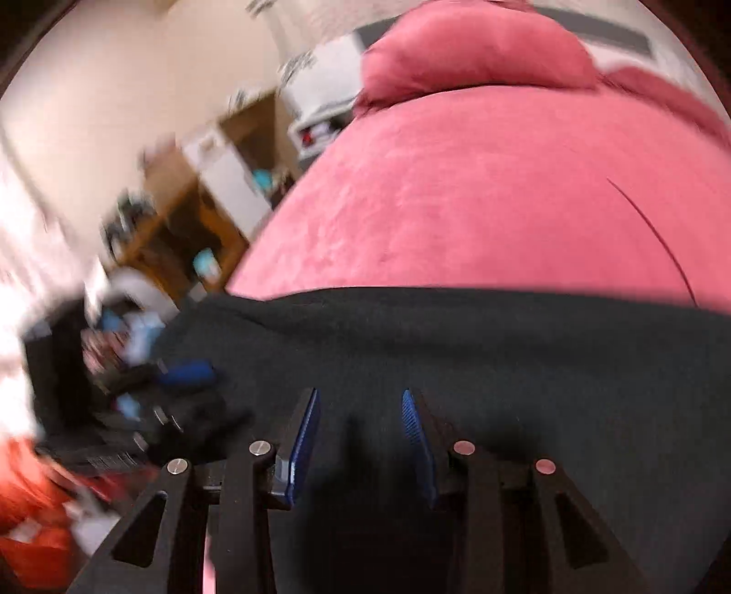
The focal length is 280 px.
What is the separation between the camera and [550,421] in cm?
12.1

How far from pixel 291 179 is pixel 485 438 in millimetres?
1966

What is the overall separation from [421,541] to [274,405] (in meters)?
0.134

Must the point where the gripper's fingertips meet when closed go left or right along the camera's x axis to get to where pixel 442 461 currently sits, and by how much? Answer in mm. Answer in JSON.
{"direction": "right", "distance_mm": 23}

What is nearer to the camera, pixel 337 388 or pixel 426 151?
pixel 337 388

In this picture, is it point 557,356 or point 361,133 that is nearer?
point 557,356

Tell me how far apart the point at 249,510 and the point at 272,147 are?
2300mm

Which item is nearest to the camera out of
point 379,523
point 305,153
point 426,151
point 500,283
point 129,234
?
point 379,523

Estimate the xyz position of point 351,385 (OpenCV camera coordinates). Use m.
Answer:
(-0.006, 0.046, 0.182)

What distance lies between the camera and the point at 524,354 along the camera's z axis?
0.492 ft

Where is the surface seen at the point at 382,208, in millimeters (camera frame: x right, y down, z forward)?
(31, -154, 378)

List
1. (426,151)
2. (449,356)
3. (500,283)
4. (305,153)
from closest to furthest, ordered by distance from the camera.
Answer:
1. (449,356)
2. (500,283)
3. (426,151)
4. (305,153)

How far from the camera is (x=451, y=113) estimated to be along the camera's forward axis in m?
0.518

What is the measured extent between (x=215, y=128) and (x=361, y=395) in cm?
155.9

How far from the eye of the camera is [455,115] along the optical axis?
50.1 centimetres

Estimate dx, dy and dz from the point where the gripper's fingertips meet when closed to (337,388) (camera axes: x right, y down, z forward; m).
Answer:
(-0.017, 0.012, 0.054)

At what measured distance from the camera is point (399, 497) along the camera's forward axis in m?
0.127

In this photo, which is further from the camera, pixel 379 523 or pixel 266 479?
pixel 379 523

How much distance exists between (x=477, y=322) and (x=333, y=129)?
1.703 metres

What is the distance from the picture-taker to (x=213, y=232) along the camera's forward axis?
49.46 inches

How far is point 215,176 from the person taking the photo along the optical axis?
113.2 cm

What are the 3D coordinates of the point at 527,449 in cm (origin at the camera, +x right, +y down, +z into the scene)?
(8.8, 7.1, 11.7)

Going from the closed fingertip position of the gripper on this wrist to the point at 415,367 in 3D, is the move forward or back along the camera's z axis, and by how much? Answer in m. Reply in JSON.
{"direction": "forward", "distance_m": 0.045}

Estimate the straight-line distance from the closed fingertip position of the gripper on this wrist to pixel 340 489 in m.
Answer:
0.065

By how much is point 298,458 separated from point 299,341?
0.486 ft

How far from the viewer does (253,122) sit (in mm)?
1488

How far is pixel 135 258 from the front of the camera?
87.2cm
